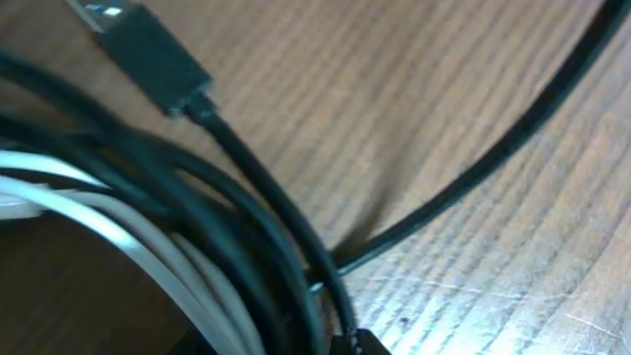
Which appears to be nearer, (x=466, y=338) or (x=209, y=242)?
(x=209, y=242)

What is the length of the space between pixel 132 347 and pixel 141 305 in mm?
10

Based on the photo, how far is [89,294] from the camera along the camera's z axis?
0.364 ft

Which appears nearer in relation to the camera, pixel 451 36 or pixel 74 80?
pixel 74 80

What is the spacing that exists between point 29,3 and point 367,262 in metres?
0.11

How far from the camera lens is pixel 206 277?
9.8cm

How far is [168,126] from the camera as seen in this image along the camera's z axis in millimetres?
121

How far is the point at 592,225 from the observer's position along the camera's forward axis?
0.463ft

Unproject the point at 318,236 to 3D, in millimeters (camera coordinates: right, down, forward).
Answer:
(0, 15, 118)

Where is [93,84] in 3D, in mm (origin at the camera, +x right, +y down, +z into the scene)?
(-58, -24, 119)

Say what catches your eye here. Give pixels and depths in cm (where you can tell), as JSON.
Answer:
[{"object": "white cable", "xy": [103, 219]}, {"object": "black USB plug", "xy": [139, 45], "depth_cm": 12.0}]

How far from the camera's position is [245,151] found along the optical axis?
12.0 centimetres

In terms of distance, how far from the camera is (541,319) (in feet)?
0.44

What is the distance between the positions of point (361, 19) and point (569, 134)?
2.75 inches

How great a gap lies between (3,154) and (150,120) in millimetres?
37

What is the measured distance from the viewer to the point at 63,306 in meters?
0.11

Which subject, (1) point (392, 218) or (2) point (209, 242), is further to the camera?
(1) point (392, 218)

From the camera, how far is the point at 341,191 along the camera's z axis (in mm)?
128
